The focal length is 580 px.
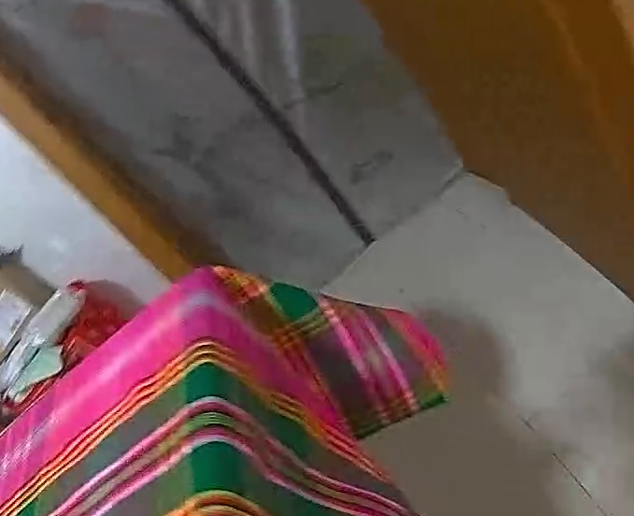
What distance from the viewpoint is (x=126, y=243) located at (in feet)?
4.160

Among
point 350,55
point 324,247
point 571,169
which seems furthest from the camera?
point 324,247

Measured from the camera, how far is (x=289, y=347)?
520mm

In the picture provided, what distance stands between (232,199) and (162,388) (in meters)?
1.249

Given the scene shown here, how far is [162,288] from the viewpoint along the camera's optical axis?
1.322 meters

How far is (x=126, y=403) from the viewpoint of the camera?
39.1cm

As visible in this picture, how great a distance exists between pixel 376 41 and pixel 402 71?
0.119 m

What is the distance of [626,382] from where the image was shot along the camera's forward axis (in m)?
0.938

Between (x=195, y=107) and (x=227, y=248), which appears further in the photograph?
(x=227, y=248)

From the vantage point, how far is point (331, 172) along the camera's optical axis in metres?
1.656

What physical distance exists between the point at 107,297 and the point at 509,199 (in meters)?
1.078

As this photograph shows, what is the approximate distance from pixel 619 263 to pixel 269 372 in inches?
34.10

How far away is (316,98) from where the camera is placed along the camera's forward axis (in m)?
1.567

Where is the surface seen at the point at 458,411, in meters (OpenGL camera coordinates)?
(0.295, -0.306, -1.126)

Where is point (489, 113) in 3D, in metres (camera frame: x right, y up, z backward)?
(0.378, 0.337, -1.220)

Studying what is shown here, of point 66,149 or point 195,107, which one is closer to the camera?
point 66,149

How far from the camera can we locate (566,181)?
3.466 feet

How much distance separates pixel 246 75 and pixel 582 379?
110.4 centimetres

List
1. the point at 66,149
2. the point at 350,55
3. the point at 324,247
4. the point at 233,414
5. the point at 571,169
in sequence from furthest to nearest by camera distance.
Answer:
1. the point at 324,247
2. the point at 350,55
3. the point at 66,149
4. the point at 571,169
5. the point at 233,414

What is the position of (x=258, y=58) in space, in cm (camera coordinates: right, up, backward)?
(-14.9, 54.6, -148.3)

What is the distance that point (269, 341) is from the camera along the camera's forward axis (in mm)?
481
